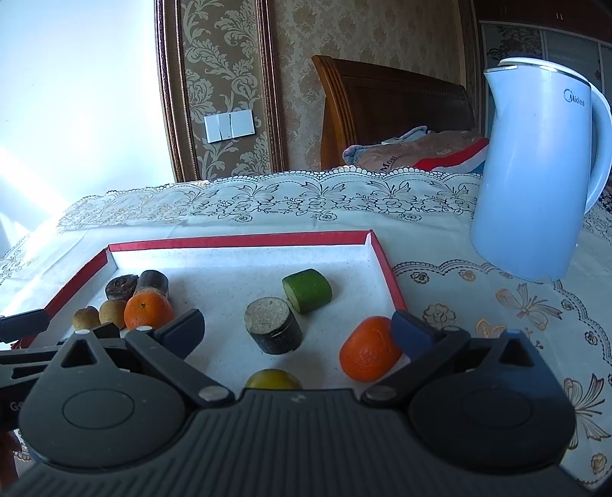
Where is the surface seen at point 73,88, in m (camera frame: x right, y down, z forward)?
(-0.675, -0.465, 0.567)

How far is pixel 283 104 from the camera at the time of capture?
1.03m

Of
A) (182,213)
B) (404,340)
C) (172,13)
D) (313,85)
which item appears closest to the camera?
(404,340)

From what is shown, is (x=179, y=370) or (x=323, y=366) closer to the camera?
(x=179, y=370)

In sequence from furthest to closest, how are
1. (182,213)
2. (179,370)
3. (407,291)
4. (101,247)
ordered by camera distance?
(182,213)
(101,247)
(407,291)
(179,370)

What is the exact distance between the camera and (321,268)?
11.14 inches

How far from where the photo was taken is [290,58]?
965 millimetres

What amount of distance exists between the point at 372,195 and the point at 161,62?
71.7cm

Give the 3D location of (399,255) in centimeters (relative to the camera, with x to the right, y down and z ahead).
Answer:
(11.1, 1.5, 29.6)

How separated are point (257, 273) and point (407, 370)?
0.750ft

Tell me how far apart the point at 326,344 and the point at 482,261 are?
0.678 feet

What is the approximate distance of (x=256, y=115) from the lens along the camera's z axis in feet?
3.03

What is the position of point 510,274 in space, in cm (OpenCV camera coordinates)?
(23.1, 3.5, 24.6)

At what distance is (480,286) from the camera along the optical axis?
0.23m

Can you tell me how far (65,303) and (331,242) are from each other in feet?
0.95

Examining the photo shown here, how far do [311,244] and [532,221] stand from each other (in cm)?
23.7

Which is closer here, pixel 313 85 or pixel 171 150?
pixel 171 150

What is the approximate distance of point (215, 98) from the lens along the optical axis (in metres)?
0.81

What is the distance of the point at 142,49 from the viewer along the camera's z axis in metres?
0.62

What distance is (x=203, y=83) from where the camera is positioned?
0.77 metres

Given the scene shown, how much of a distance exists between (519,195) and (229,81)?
2.910ft

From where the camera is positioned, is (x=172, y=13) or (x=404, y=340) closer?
(x=404, y=340)

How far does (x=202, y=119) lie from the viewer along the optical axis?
2.666ft
